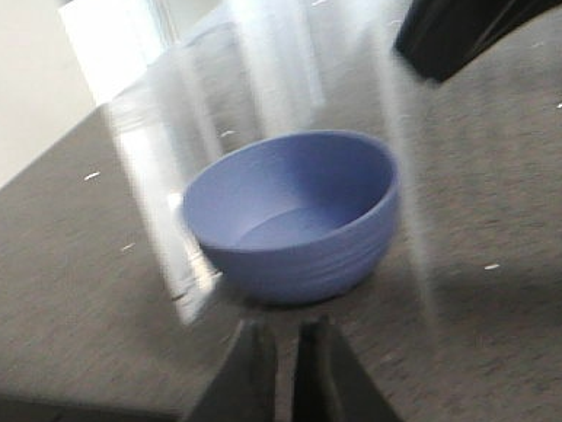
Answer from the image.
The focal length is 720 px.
Robot, is the lighter blue bowl at pixel (291,214) under 38 inches from your finger tips? Answer: yes
